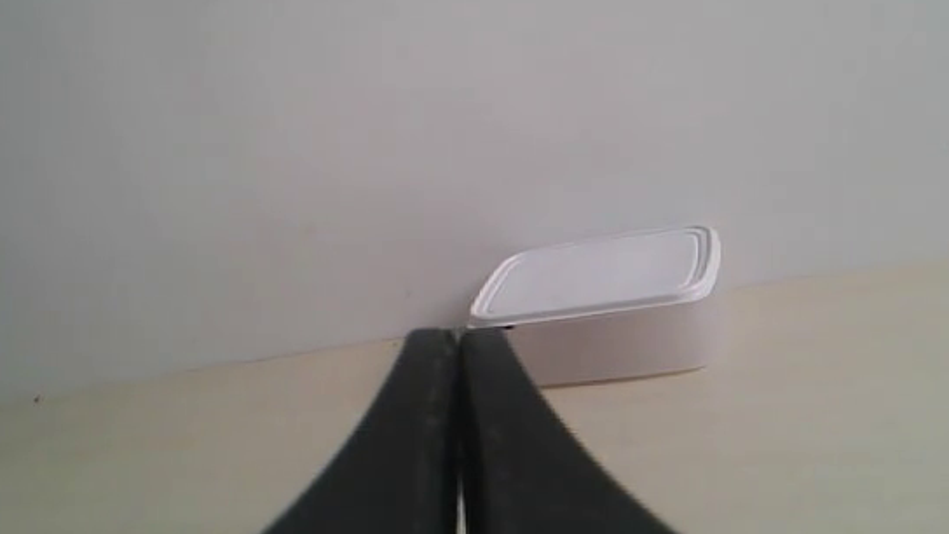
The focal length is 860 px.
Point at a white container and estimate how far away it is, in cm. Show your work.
Pixel: (604, 308)
Endpoints: (469, 321), (709, 297)
Size in pixels = sqrt((709 - 469)**2 + (321 - 297)**2) = 241 px
Real size ~ 18.4 cm
Distance = focal length * real size / size in pixels = 860 * 18.4 / 241 = 65.7 cm
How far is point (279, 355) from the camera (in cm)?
90.0
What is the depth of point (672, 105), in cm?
72.1
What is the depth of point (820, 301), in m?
0.680
